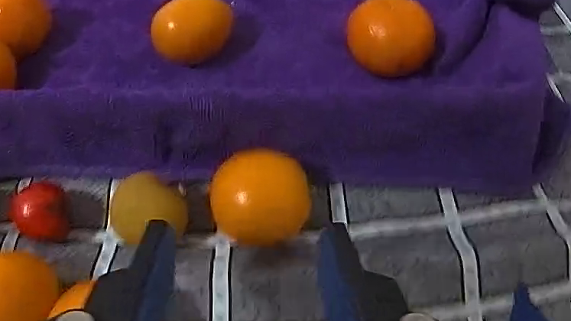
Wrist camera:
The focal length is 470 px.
> A pointer held at the big orange @ (x=260, y=197) should indicate the yellow-green fruit @ (x=147, y=205). Which way in the image does it aim horizontally, right or left?
(1) left (2) right
1
> If the wrist camera were aimed at the big orange @ (x=260, y=197), which way should it pan to aim at the yellow-green fruit @ (x=147, y=205), left or right?
(1) left (2) right
1
